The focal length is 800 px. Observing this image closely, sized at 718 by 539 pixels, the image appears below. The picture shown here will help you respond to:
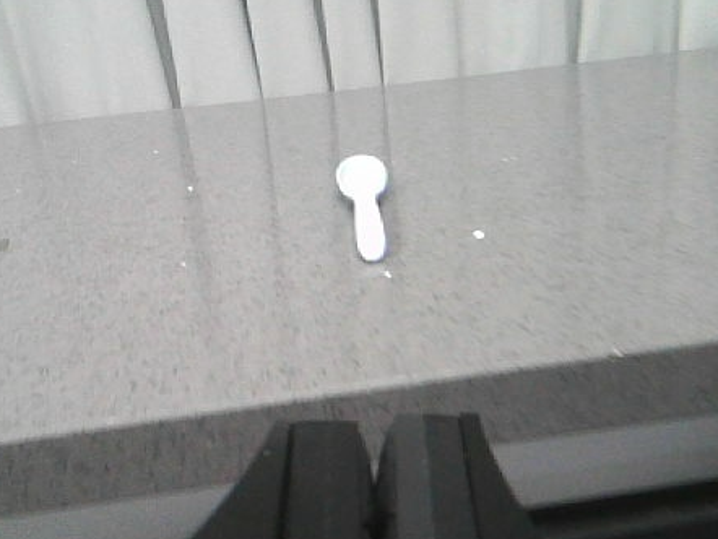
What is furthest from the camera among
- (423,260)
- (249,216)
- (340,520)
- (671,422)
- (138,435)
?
(249,216)

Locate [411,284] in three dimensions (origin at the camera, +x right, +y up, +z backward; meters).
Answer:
(0.030, -0.009, -0.447)

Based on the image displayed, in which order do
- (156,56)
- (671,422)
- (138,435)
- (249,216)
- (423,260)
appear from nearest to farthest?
(138,435)
(671,422)
(423,260)
(249,216)
(156,56)

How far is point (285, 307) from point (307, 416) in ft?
0.31

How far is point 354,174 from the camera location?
58.1cm

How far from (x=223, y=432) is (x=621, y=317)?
19.8 centimetres

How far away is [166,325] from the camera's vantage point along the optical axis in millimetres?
430

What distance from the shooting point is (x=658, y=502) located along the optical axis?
40.6 centimetres

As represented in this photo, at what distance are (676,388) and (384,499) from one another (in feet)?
1.03

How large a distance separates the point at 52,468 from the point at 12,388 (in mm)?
53

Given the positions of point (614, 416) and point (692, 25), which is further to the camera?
point (692, 25)

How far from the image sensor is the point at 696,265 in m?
0.43

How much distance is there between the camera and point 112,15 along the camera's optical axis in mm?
896

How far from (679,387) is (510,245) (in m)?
0.14

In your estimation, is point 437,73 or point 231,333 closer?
point 231,333

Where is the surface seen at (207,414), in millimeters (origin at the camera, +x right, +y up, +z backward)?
(-66, -64, -351)

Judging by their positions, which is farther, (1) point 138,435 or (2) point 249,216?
(2) point 249,216

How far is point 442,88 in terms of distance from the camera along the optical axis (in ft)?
2.94

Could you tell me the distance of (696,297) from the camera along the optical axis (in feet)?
1.31

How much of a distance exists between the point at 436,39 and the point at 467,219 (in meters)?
0.47

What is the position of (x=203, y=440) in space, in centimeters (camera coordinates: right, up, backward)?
(-6.8, -7.6, -35.6)

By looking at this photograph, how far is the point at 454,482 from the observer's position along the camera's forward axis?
9.7cm

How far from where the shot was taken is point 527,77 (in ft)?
2.98
